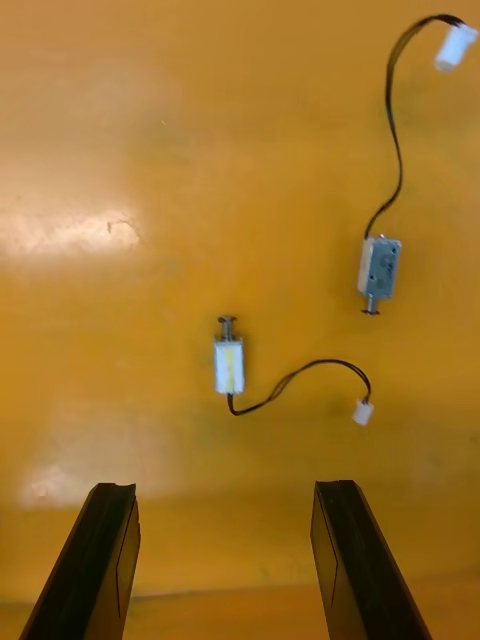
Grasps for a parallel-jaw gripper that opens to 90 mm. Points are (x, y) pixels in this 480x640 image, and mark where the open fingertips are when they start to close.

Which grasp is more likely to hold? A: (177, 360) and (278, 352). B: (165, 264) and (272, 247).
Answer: A

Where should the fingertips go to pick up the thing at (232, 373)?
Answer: [[185, 350], [269, 351]]

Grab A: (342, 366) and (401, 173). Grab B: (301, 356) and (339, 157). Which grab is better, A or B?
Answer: A

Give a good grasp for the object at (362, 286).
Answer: [[327, 271], [414, 277]]

